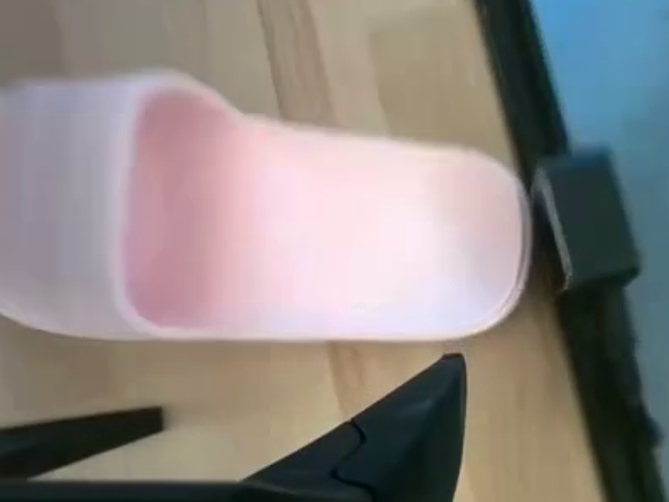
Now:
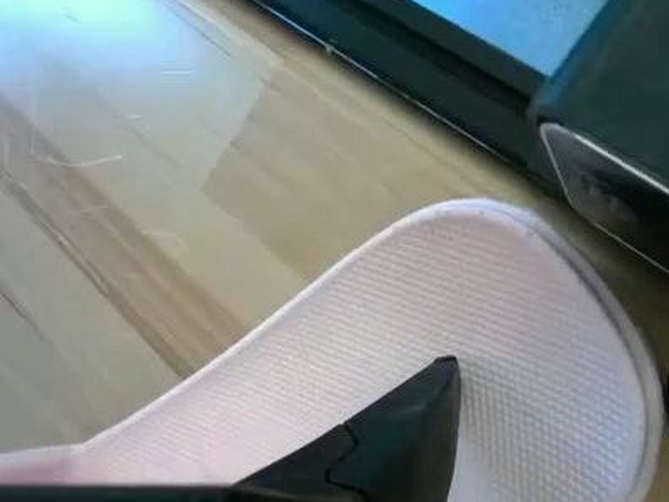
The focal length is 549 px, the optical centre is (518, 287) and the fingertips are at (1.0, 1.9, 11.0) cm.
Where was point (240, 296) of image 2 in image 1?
[343, 95]
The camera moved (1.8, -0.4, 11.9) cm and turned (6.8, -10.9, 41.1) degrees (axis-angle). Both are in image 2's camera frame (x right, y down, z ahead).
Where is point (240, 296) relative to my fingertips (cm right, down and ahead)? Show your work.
In image 1: (343, 95)
Lens distortion: small
With the camera's turn undone = (343, 95) rotated by (-6.8, 10.9, -41.1) degrees = (393, 283)
Disparity in x = 393 − 240 = 153 px
Pixels from centre = 393 − 518 = -125 px
Depth = (focal length × move right − pixels from centre × move ahead) / disparity = (549 × 1.8 − (-125) × 11.9) / 153 = (988.2 − (-1487.5)) / 153 = 2475.7 / 153 = 16.2 cm
Right of the camera = (x − centre x) × depth / focal length = (240 − 518) × 16.2 / 549 = -8.2 cm
Down from the camera = (y − centre y) × depth / focal length = (296 − 287) × 16.2 / 549 = 0.3 cm
From the fingertips = (right, down, depth) − fingertips = (-8.2, 0.3, 16.2) − (1.0, 1.9, 11.0) = (-9.2, -1.6, 5.2) cm
If I closed now, would that point be between the fingertips? no
